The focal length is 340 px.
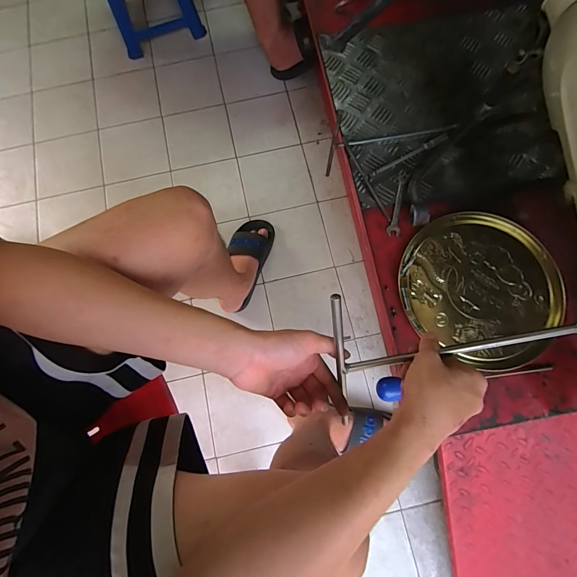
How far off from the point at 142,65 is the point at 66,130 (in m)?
0.332

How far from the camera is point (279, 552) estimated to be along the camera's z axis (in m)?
0.249

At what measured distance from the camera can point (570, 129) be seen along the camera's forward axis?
35.4 centimetres

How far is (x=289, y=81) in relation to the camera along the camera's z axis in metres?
1.071

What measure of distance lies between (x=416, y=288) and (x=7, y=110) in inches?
54.16

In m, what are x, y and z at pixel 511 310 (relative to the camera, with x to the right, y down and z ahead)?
(0.365, 0.036, 0.551)

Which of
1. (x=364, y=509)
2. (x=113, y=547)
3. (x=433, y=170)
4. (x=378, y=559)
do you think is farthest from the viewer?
(x=378, y=559)

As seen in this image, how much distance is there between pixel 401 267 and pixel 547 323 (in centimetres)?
24.6

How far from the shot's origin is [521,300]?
556 millimetres

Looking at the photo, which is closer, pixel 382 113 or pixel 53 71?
pixel 382 113

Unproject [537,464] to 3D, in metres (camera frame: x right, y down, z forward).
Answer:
(0.501, 0.354, 0.678)

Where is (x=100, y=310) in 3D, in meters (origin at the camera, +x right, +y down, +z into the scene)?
(-0.173, 0.020, 0.309)

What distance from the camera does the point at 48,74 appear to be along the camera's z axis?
1.138m

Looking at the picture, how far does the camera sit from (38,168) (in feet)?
3.358

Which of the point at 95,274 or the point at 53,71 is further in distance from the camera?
the point at 53,71

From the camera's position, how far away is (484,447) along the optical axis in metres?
0.666

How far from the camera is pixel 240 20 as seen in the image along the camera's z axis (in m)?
1.170

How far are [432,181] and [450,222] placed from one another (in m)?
0.083

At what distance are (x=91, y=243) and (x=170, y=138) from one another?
2.618 ft

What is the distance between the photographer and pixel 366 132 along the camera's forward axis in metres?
0.648

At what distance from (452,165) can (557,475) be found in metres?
0.657

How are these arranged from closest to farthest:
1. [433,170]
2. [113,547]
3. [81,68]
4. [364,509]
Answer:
[364,509], [113,547], [433,170], [81,68]
